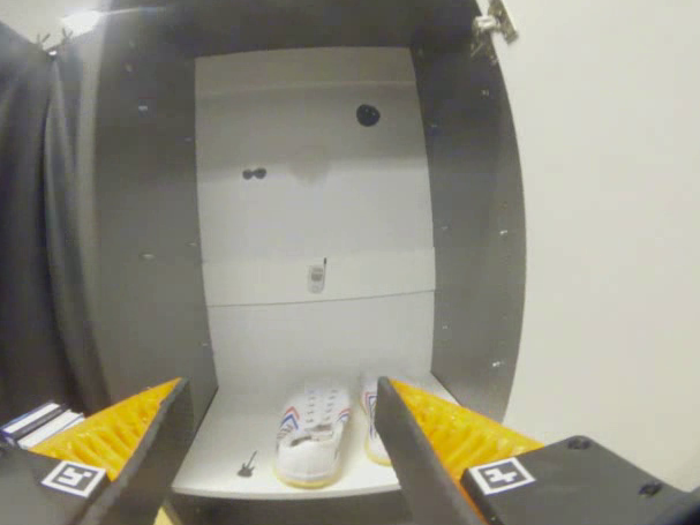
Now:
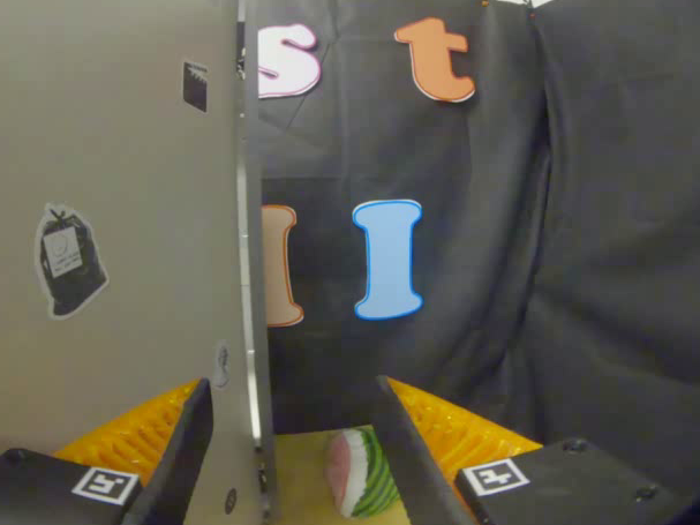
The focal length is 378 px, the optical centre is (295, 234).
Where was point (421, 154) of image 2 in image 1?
hidden
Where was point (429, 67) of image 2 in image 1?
hidden
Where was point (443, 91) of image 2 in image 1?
hidden
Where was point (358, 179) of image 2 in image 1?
hidden
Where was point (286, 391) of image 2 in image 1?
hidden
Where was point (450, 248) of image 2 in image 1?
hidden
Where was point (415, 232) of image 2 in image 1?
hidden
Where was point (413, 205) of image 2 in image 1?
hidden
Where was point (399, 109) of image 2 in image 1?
hidden
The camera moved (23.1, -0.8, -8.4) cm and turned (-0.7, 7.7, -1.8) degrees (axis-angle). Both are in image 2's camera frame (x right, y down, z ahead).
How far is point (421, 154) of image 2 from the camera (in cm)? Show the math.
Match in image 1: hidden, so can't triangulate
Depth ≈ 87.9 cm
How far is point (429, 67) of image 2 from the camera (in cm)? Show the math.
Match in image 1: hidden, so can't triangulate
Depth ≈ 85.6 cm
